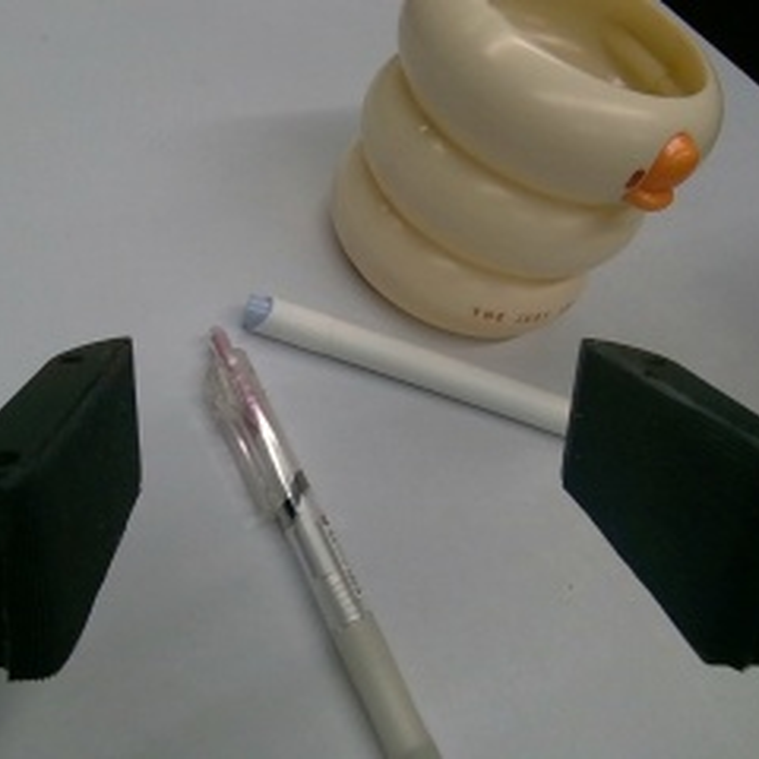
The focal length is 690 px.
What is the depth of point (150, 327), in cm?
21.3
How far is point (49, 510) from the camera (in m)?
0.07
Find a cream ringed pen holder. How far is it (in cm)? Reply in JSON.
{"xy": [545, 105], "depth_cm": 17.5}
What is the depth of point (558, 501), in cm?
22.2
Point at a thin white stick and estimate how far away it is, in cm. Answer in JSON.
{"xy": [279, 320], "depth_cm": 21.7}
